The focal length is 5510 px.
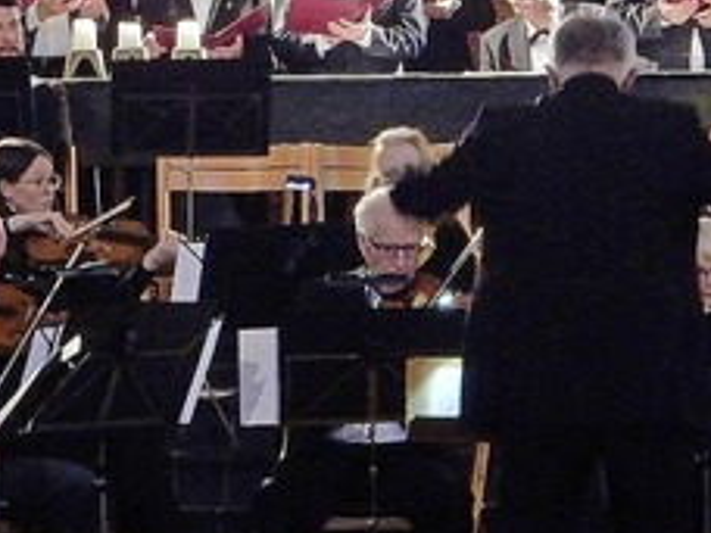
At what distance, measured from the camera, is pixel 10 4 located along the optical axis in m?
15.9

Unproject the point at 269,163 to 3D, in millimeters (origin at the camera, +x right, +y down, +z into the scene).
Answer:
(-259, -311, 16636)

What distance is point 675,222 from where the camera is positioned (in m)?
10.5

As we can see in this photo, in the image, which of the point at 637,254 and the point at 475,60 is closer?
the point at 637,254

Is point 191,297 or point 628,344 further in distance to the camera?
point 191,297

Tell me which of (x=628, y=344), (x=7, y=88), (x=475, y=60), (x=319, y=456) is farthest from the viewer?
(x=475, y=60)

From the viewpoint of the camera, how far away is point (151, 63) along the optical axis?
49.9 feet

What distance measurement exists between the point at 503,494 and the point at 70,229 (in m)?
3.37

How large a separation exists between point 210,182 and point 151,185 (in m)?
0.51

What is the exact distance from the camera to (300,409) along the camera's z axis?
12.1 m

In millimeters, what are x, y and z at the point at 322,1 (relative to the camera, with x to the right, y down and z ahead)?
(-101, -819, 17012)

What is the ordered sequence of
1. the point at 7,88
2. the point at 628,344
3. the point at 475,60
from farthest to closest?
the point at 475,60, the point at 7,88, the point at 628,344

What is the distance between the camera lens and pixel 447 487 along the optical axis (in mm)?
12617

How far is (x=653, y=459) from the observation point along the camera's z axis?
34.8 ft

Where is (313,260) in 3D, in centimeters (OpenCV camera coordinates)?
(-10, -2, 1338)

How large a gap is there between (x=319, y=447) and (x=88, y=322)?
1297 mm

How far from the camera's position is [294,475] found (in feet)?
41.9

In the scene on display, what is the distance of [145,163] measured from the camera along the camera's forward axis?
1638cm

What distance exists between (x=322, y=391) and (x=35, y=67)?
16.1 ft

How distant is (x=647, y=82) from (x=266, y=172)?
3.92 ft

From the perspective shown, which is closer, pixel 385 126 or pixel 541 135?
pixel 541 135

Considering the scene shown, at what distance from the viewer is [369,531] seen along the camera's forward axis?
500 inches

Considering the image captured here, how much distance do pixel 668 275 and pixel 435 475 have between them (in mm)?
2214
